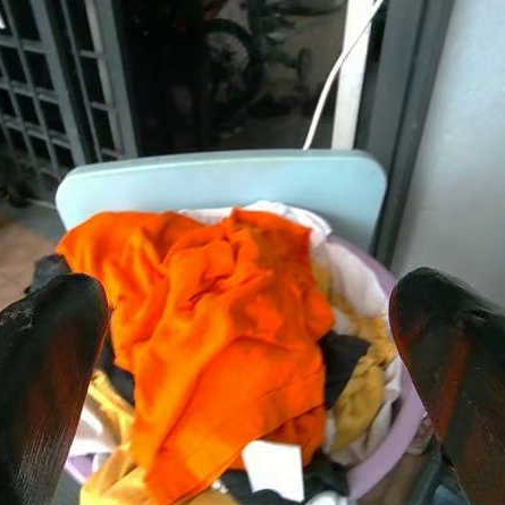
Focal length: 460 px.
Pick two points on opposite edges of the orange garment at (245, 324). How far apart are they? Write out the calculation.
True span ≈ 16.4 cm
Edge pixels: (118, 364), (326, 299)
Apparent span = √((326 - 118)² + (364 - 299)²) = 218 px
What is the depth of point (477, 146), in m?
0.785
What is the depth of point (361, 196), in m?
0.533
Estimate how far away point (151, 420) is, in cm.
28.2
